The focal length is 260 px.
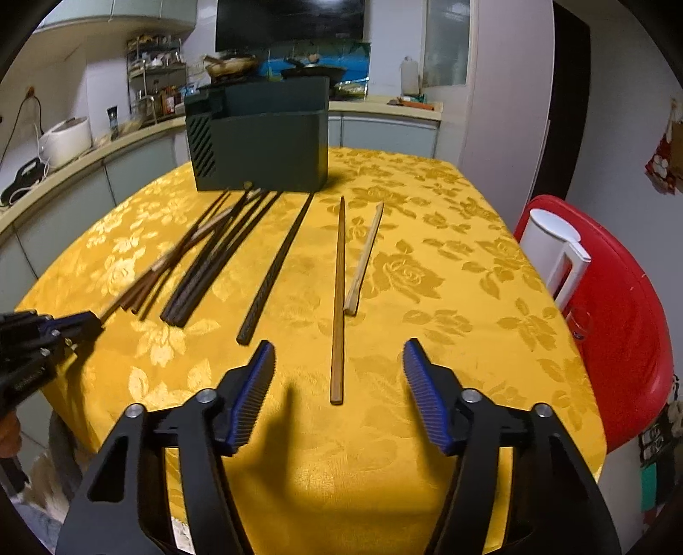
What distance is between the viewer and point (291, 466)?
0.102 m

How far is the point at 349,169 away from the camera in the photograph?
1.441 ft

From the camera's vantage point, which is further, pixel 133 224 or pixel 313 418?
pixel 133 224

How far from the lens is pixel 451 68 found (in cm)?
67.6

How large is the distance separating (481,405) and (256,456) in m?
0.105

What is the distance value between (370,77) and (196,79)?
1097 mm

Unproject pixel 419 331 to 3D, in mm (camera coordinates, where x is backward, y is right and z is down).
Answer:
(-172, 55, 34)

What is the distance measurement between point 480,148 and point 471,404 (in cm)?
85.1

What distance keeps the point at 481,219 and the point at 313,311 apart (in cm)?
27.1

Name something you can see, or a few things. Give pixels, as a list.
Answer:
- red chair (619, 324)

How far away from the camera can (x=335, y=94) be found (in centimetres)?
107.2

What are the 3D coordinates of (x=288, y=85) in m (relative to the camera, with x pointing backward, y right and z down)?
(-0.284, -0.070, -0.268)

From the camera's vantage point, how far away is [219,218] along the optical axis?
28.7cm

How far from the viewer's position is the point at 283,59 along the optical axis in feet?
3.630

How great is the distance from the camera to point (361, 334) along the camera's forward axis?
17.0 centimetres

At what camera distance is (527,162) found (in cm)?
65.4

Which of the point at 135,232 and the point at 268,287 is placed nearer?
the point at 268,287

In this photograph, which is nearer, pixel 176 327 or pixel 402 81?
pixel 176 327
